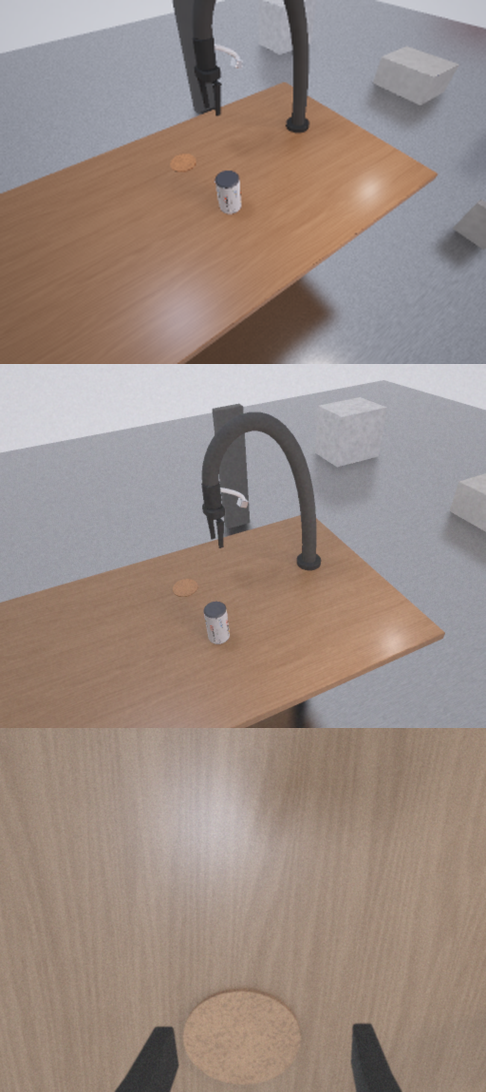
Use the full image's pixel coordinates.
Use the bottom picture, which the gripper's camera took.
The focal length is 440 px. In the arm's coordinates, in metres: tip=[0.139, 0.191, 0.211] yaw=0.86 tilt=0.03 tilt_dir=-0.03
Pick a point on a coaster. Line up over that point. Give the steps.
Coaster: pixel (242, 1036)
Spot straight below the gripper: (273, 875)
Offset right in the image ≈ -0.029 m
Offset up in the image ≈ -0.128 m
Image right, in the arm's axes = (cos(yaw), sin(yaw)) = (cos(0.86), sin(0.86)) = (0.652, 0.758)
Image up, in the arm's axes = (-sin(yaw), cos(yaw)) = (-0.758, 0.652)
Move = offset right × image right + offset up × image up = -0.029 × (0.652, 0.758) + (-0.128) × (-0.758, 0.652) = (0.078, -0.105) m
Target = tip + move = (0.139, 0.191) + (0.078, -0.105) = (0.217, 0.086) m
Length of the move = √(0.078² + (-0.105)²) = 0.131 m
Already lined up (within 0.02 m)? 0.131 ≥ 0.02, so no
